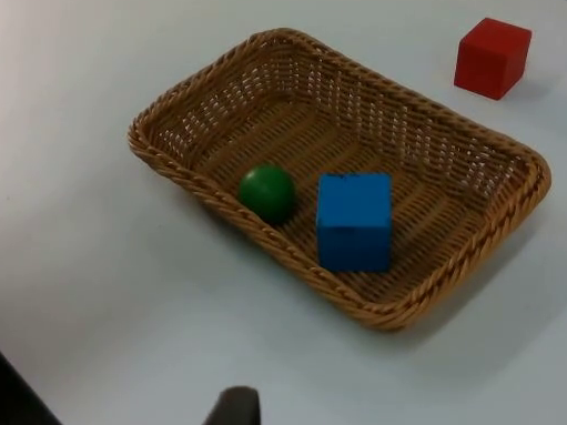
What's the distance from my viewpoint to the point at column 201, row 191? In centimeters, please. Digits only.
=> 49.1
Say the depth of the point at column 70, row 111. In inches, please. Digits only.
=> 26.1
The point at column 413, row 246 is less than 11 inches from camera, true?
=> no
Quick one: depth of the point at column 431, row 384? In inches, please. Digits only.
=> 17.0
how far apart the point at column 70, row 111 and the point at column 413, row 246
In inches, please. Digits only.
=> 14.3
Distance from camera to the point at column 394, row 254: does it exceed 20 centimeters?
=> yes
